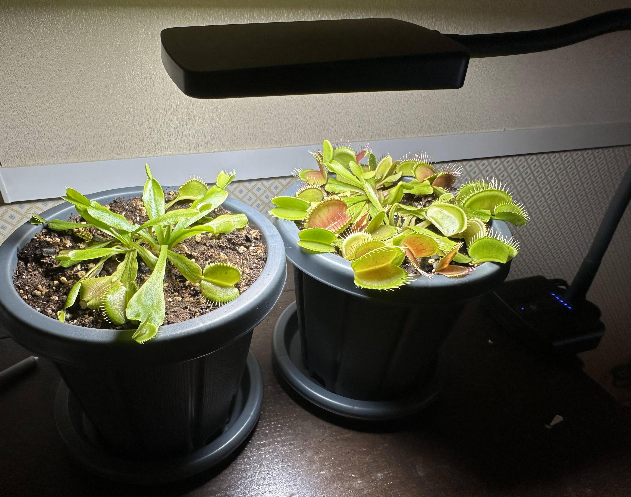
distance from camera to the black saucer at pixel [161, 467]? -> roughly 0.325 m
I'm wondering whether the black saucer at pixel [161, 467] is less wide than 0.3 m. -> yes
